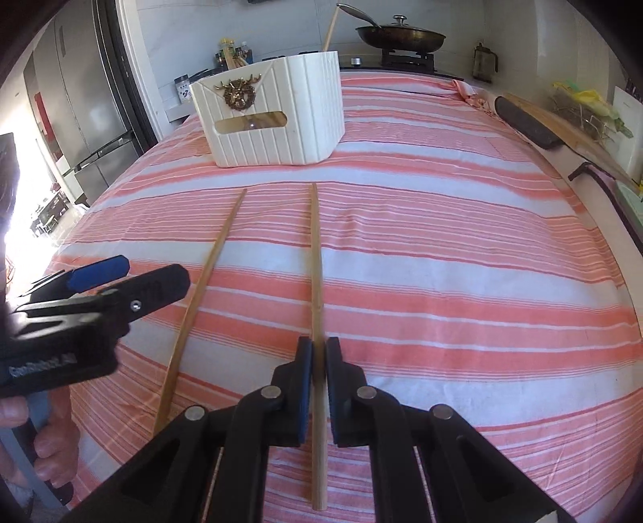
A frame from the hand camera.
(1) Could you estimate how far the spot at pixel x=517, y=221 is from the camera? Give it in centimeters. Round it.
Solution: The depth is 17 centimeters.
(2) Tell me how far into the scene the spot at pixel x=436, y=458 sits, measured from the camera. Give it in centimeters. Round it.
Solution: That's 5 centimeters.
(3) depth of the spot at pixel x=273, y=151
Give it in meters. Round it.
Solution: Its depth is about 0.25 meters.
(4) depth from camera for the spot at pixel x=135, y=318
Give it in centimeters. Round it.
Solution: Roughly 8 centimeters from the viewpoint.
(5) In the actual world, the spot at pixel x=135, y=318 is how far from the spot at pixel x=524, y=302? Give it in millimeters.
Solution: Approximately 221 millimeters.
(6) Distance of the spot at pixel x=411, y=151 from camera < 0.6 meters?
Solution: yes
